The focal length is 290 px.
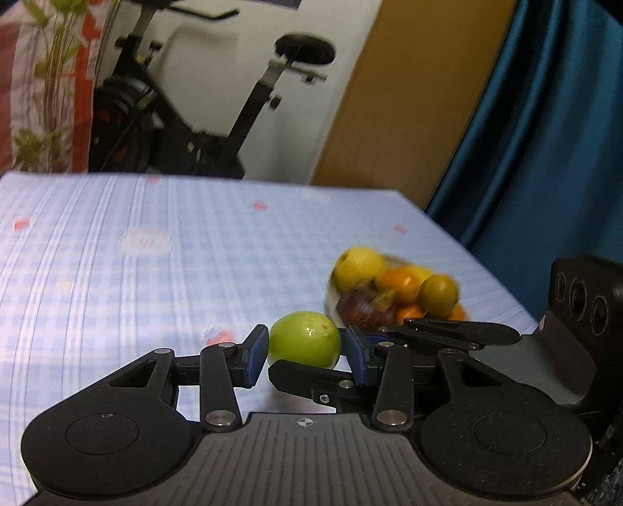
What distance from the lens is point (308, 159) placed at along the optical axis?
1323mm

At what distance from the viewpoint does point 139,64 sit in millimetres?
770

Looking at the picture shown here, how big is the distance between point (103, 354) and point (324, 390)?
17.0 cm

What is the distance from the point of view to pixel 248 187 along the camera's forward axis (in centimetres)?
46.0

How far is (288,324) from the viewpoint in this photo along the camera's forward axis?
147mm

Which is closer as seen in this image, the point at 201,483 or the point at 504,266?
the point at 201,483

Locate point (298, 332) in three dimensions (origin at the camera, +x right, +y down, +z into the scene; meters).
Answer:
(-0.004, 0.035, 0.142)

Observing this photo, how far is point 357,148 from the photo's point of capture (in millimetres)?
670

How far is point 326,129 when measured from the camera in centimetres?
124.2

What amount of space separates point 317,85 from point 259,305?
1185 mm

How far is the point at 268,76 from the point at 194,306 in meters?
0.891

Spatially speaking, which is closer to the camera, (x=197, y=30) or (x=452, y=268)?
(x=452, y=268)

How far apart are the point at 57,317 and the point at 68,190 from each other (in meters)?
0.236

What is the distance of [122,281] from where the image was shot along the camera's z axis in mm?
230

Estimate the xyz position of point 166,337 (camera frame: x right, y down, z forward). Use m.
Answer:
(-0.110, 0.058, 0.206)

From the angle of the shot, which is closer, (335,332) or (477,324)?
(335,332)

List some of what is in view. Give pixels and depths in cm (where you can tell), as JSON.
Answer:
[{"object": "green round fruit", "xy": [304, 339], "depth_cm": 14.0}, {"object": "exercise bike", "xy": [201, 152]}, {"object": "blue curtain", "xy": [545, 136]}, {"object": "light blue checked cloth", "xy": [155, 253], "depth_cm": 27.4}]

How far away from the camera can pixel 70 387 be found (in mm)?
139
